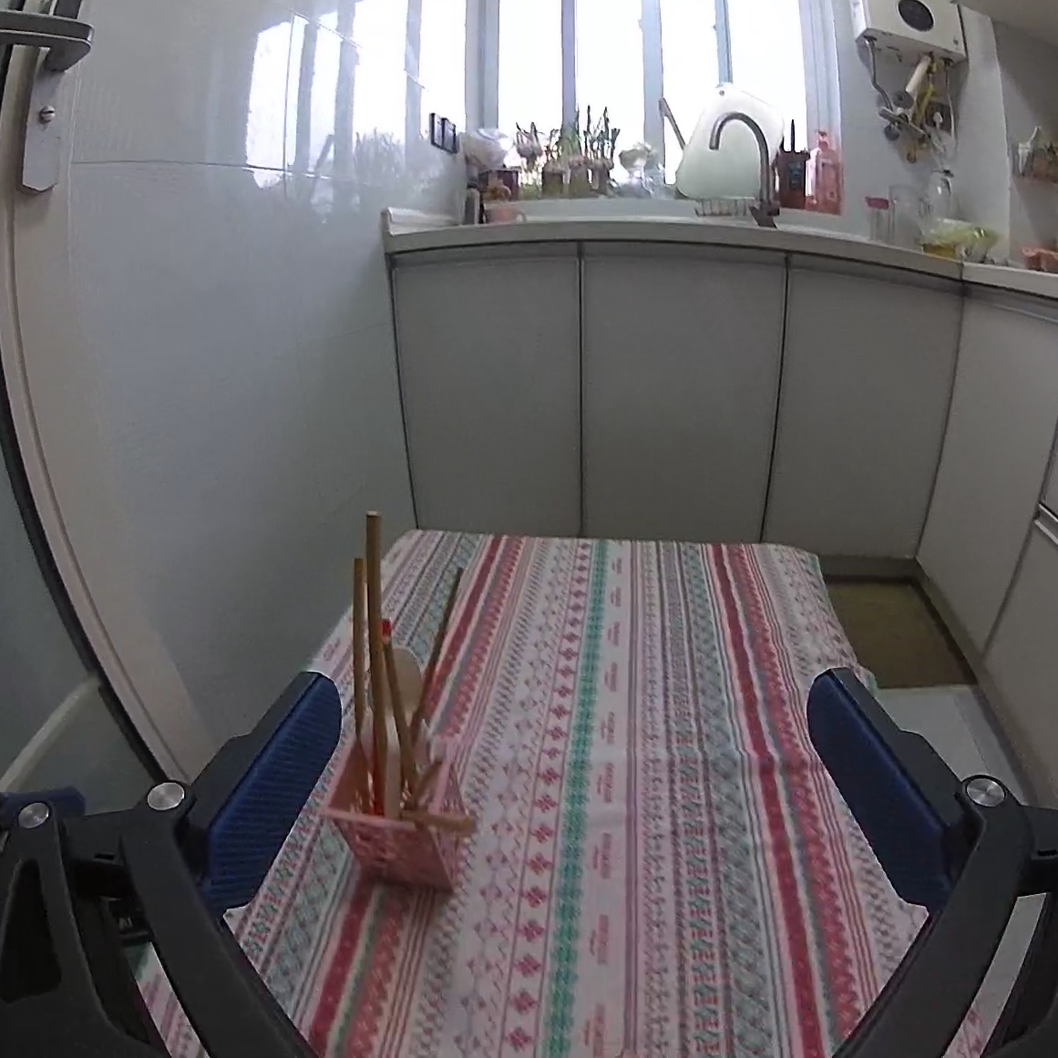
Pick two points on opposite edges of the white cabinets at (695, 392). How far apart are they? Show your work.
True size: about 39.5 cm
Edges: (583, 389), (777, 395)
Apparent size = sqrt((777 - 583)^2 + (395 - 389)^2) = 194 px
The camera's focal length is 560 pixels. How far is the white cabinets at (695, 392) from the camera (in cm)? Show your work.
Depth = focal length * true size / apparent size = 560 * 39.5 / 194 = 114.0 cm
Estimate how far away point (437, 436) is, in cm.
121.2
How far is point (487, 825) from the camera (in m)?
0.391
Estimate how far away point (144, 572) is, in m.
0.503
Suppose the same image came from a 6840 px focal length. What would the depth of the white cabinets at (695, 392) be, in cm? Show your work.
Depth = focal length * true size / apparent size = 6840 * 39.5 / 194 = 1392.7 cm
